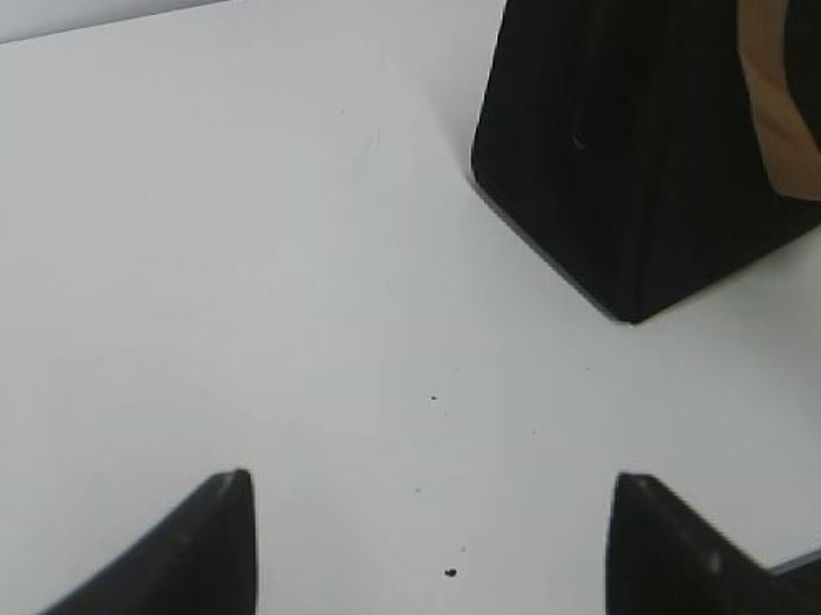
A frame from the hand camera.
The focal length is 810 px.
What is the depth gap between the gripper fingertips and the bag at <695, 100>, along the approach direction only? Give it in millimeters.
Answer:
247 mm
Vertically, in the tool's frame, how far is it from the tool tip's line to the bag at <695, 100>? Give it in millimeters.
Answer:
39 mm up
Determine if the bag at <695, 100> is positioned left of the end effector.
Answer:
Nope
